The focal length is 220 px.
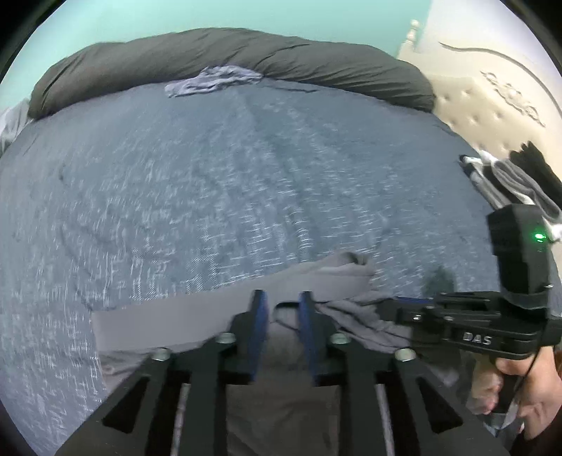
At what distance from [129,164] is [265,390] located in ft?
1.02

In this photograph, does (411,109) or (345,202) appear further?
(411,109)

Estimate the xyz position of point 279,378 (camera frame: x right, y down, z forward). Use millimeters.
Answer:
(-1, 96, 129)

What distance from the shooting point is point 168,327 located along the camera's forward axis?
0.422 ft

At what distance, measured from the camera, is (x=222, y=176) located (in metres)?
0.25

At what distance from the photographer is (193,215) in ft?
0.67

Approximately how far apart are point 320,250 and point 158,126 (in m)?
0.35

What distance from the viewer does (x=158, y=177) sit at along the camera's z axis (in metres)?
0.23

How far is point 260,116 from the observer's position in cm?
37.9

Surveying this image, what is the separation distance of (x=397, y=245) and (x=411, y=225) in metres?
0.06

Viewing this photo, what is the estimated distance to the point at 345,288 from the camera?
0.15 meters

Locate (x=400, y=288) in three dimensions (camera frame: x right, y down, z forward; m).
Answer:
(0.128, 0.051, 0.203)

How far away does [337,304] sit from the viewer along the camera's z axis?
0.473 feet

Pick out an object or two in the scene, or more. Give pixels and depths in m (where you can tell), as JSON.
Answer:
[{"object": "cream tufted headboard", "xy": [492, 88]}, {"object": "crumpled lavender cloth", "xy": [214, 81], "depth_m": 0.454}, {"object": "dark grey rolled duvet", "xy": [246, 56], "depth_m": 0.510}, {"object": "grey garment", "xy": [169, 319], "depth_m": 0.131}, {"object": "blue patterned bedspread", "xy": [211, 193], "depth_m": 0.227}]

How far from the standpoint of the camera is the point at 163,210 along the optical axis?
200 mm

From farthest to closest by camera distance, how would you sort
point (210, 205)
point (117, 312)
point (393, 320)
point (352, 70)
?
point (352, 70) → point (210, 205) → point (393, 320) → point (117, 312)

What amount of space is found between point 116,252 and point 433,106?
1.28 m

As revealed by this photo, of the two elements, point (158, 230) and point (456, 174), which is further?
point (456, 174)
